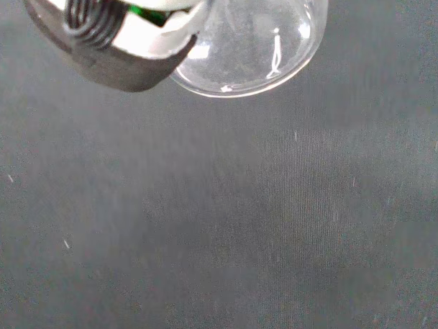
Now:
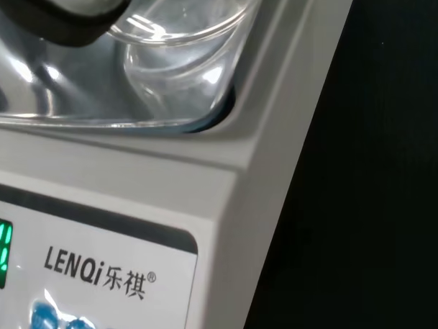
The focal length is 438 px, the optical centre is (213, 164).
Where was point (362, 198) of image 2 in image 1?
out of view
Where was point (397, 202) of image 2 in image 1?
out of view
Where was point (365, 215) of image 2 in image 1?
out of view
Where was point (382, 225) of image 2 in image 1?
out of view
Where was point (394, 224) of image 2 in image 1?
out of view
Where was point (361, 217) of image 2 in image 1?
out of view
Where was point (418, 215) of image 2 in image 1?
out of view
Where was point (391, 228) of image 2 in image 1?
out of view
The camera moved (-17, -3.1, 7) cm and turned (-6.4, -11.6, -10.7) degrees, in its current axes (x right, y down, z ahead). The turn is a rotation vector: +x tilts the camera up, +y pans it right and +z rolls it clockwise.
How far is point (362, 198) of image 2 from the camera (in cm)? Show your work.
Same point in image 1: out of view, so can't triangulate
Estimated depth ≈ 17.8 cm
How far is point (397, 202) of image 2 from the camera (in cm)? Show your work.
Same point in image 1: out of view, so can't triangulate
Estimated depth ≈ 17.3 cm
